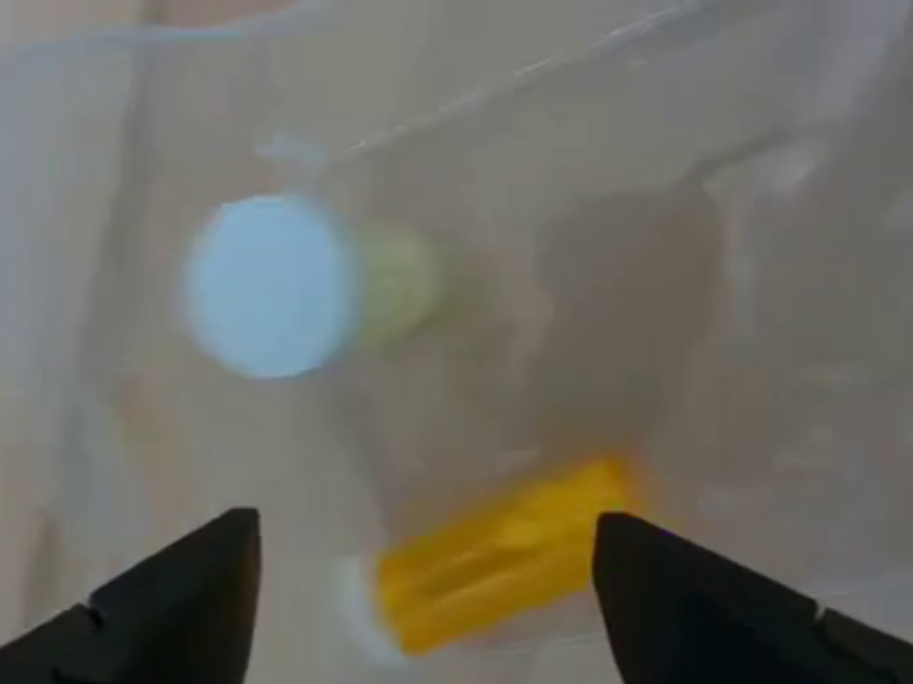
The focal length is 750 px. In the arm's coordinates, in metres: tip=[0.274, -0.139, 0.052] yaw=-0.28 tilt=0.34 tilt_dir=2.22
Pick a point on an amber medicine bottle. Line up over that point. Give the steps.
Amber medicine bottle: pixel (493, 555)
Going straight down, the gripper lands at: (495, 464)
Offset right in the picture ~ 0.002 m
Offset up in the picture ~ -0.016 m
Picture right, in the arm's axes = (cos(yaw), sin(yaw)) = (cos(-0.28), sin(-0.28)) = (0.961, -0.276)
Picture up, in the arm's axes = (-sin(yaw), cos(yaw)) = (0.276, 0.961)
Move = offset right * picture right + offset up * picture up = 0.002 * (0.961, -0.276) + (-0.016) * (0.276, 0.961) = (-0.002, -0.016) m
New position = tip + move = (0.274, -0.139) + (-0.002, -0.016) = (0.272, -0.155) m
Length of the move = sqrt((-0.002)**2 + (-0.016)**2) = 0.016 m
Already lined up (within 0.02 m)? 0.016 < 0.02, so yes
